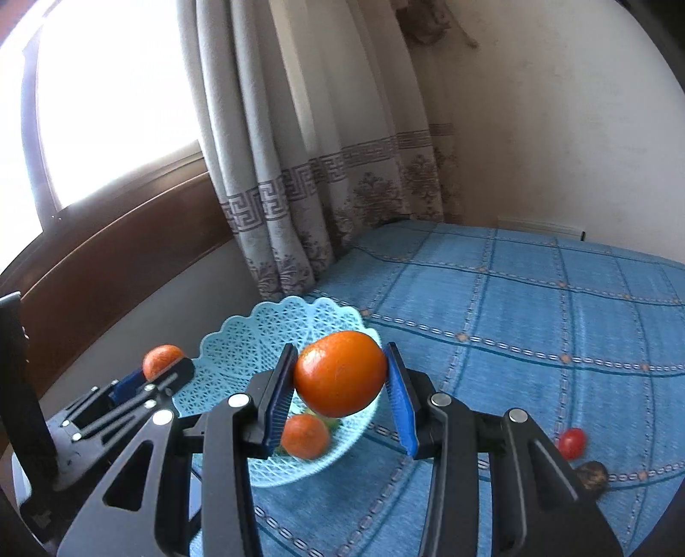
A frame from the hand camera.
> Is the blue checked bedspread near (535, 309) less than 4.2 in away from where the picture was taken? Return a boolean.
False
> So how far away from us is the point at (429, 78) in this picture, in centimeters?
That's 74.8 cm.
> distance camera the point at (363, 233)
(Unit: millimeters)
Estimated at 512 mm.
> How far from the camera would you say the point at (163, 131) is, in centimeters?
The point at (163, 131) sits about 32.9 cm away.
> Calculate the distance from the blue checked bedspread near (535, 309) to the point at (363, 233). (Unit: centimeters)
Close to 34.5 cm.
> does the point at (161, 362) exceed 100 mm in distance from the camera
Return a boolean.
True
